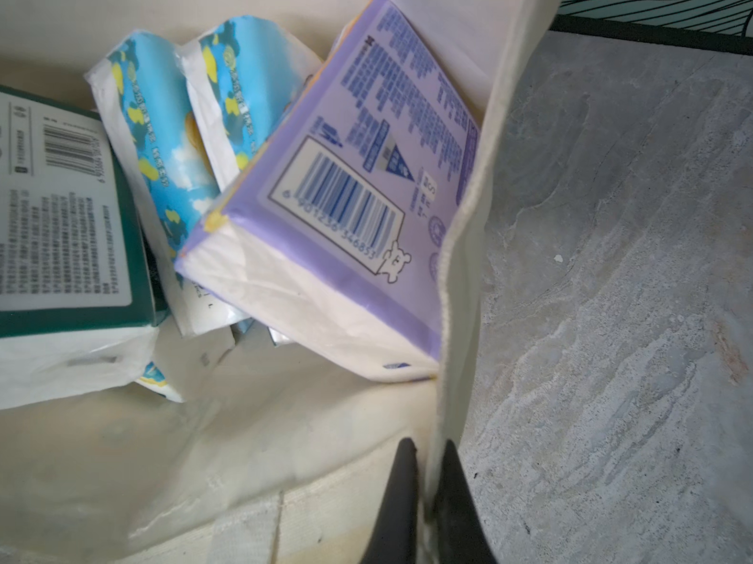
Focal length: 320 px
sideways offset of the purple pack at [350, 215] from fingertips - left 0.9 in
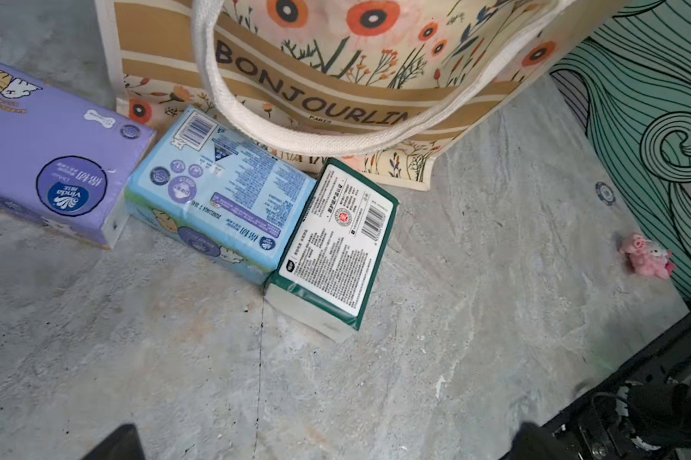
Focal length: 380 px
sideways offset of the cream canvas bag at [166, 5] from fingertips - left 4.3 in
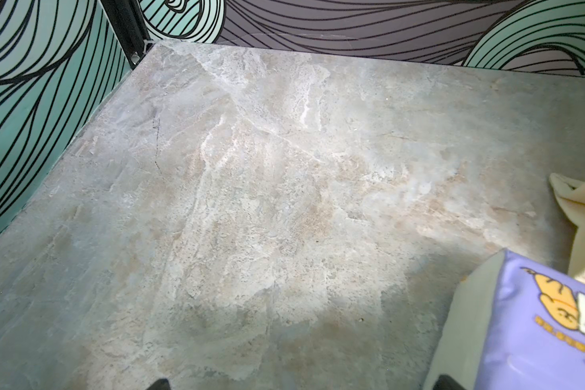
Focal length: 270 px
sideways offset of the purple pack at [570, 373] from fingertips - right 3.9 in
